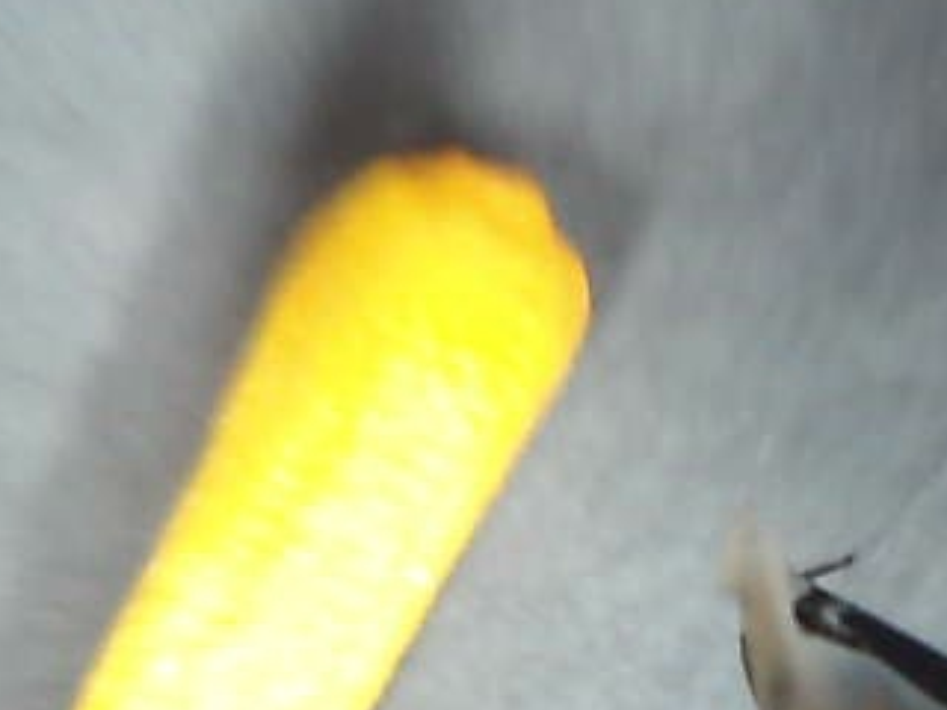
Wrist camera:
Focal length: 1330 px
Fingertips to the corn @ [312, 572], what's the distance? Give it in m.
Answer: 0.043 m
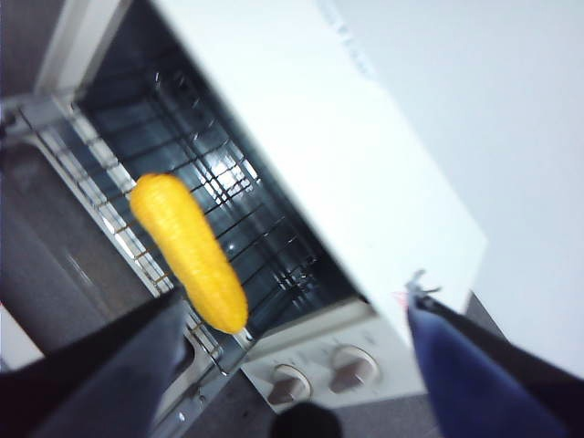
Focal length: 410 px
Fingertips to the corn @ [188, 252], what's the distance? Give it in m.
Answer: 0.184 m
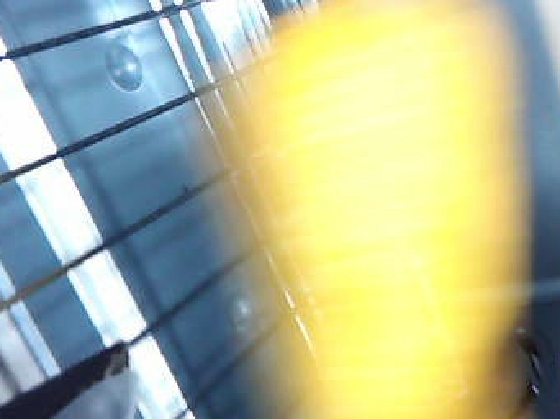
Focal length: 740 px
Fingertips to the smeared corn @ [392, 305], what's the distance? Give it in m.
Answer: 0.109 m
